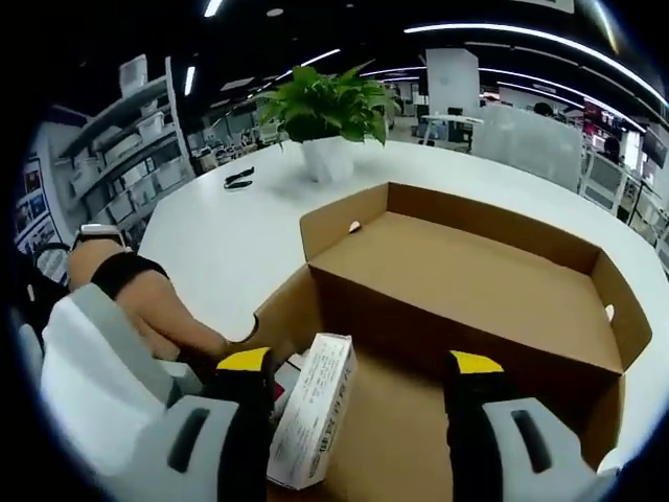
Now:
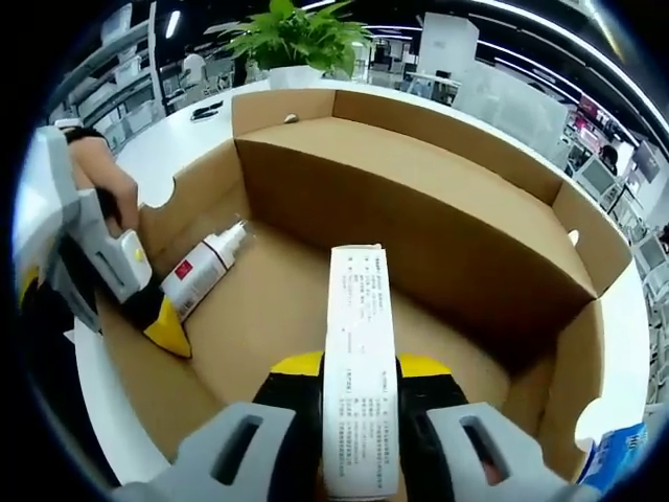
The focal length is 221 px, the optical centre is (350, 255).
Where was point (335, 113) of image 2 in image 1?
[389, 207]
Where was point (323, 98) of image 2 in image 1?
[378, 197]
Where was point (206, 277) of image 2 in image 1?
hidden
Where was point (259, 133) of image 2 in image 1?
[330, 253]
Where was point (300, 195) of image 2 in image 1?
[384, 322]
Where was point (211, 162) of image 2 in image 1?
[290, 292]
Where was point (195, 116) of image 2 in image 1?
[229, 184]
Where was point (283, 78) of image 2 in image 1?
[318, 152]
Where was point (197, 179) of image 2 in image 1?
[278, 310]
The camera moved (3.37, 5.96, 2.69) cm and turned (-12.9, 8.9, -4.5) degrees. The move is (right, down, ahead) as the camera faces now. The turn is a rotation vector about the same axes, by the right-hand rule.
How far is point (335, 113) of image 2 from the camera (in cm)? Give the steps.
In image 1: (389, 207)
Lens distortion: too large to triangulate
Estimated depth: about 24.1 cm
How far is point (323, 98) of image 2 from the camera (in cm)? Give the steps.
In image 1: (378, 197)
Lens distortion: too large to triangulate
Estimated depth: about 21.5 cm
